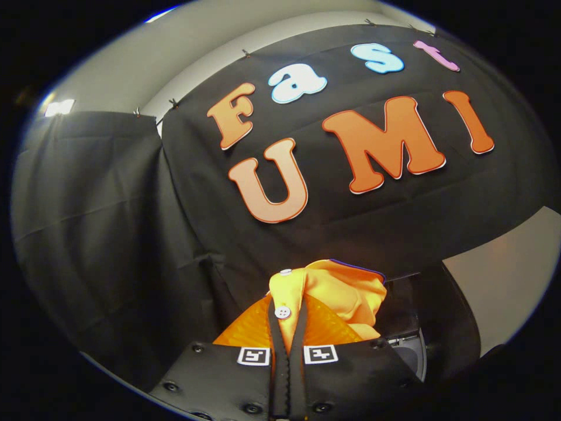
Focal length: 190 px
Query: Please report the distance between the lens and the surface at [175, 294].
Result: Roughly 715 mm.
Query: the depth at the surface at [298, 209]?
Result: Roughly 776 mm.
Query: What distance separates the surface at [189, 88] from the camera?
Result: Roughly 1036 mm.
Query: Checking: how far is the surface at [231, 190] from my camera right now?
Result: Roughly 910 mm.
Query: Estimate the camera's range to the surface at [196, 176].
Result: Roughly 978 mm.
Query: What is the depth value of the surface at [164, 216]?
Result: Roughly 888 mm.
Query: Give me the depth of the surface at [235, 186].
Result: Roughly 895 mm.
